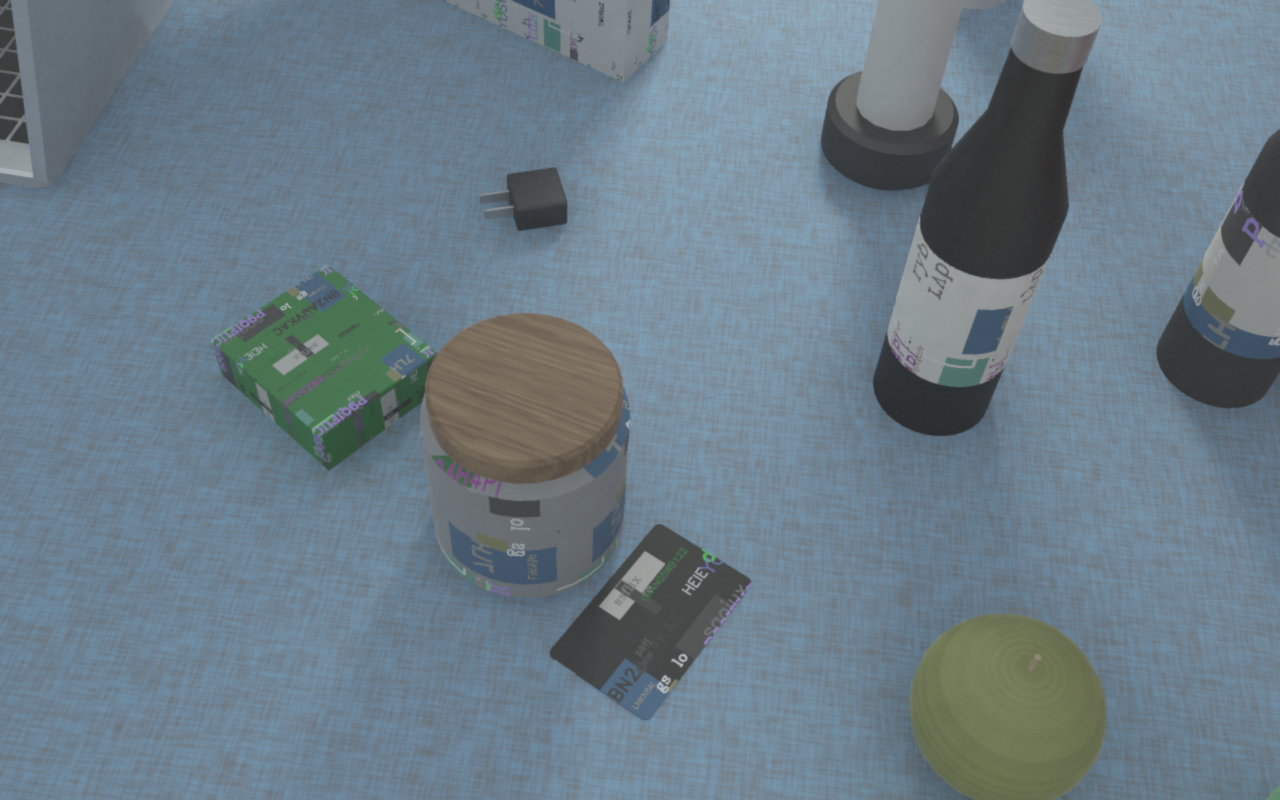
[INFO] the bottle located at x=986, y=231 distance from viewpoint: 56.1 cm
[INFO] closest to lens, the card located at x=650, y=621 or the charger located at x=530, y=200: the card
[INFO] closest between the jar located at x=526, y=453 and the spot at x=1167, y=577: the jar located at x=526, y=453
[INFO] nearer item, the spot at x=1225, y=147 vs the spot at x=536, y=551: the spot at x=536, y=551
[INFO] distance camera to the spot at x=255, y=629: 58.7 cm
